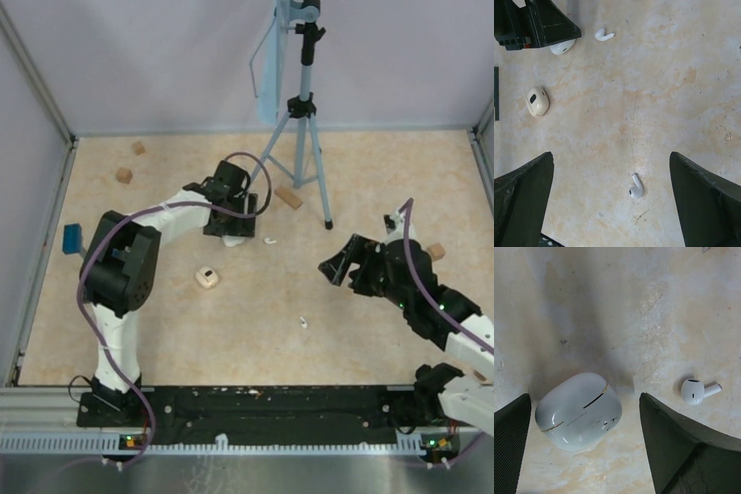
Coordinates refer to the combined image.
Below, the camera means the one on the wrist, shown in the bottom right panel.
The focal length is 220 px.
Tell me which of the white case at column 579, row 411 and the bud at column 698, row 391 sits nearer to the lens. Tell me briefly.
It's the white case.
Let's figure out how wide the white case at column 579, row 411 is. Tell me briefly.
About 4.9cm.
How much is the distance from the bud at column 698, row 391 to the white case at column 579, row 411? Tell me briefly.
Close to 8.4cm.
